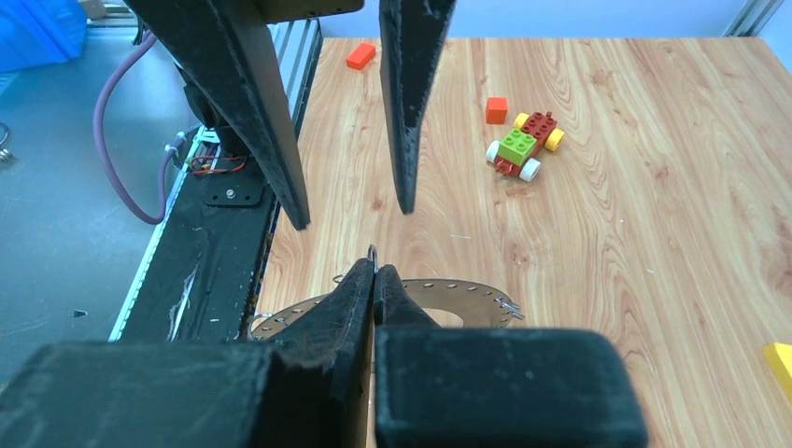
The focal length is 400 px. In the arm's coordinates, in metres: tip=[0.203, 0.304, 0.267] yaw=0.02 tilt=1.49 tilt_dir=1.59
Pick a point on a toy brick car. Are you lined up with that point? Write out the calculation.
Toy brick car: at (513, 153)
Spot straight below the gripper: (385, 405)
Error right in the image ≈ 0.146 m
Error up in the image ≈ 0.259 m
Image right, in the arm's axes = (cos(yaw), sin(yaw)) = (cos(0.02), sin(0.02)) = (1.000, 0.020)
Image up, in the arm's axes = (-sin(yaw), cos(yaw)) = (-0.020, 1.000)
Move = error right · image right + error up · image up = 0.146 · (1.000, 0.020) + 0.259 · (-0.020, 1.000) = (0.141, 0.262) m
New position = tip + move = (0.203, 0.304) + (0.141, 0.262) = (0.344, 0.566) m
Distance to move = √(0.141² + 0.262²) = 0.298 m
Lined up (within 0.02 m)? 0.298 ≥ 0.02, so no
